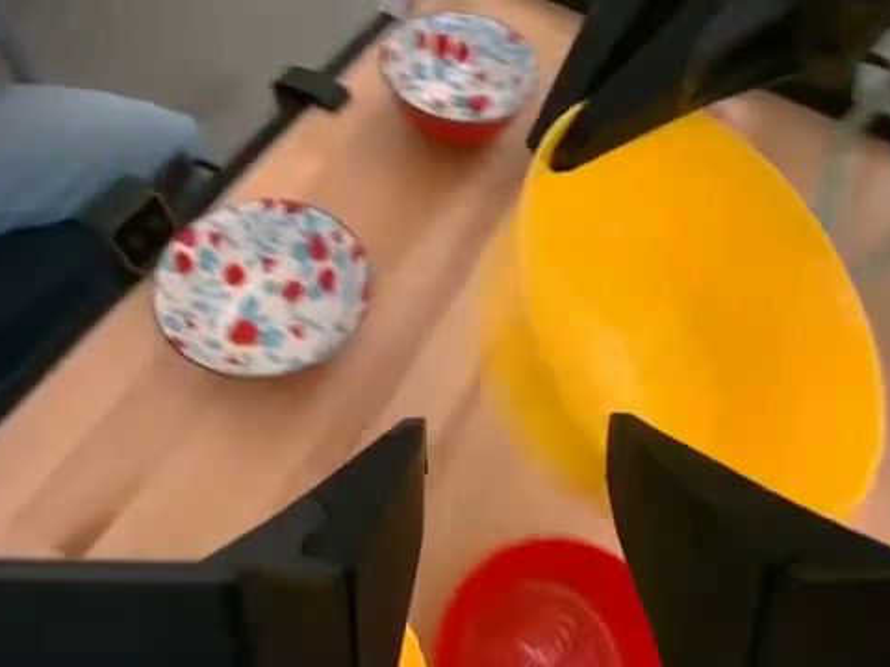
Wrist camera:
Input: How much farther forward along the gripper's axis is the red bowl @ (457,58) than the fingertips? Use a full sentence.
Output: The gripper's remaining advance to be level with the red bowl @ (457,58) is 17.2 inches.
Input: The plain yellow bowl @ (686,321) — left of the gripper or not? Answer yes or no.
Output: no
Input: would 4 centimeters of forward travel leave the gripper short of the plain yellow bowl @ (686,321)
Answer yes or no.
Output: yes
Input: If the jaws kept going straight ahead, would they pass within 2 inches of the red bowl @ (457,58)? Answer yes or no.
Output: no
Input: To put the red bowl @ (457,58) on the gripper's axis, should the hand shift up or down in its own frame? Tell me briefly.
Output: Shift up.
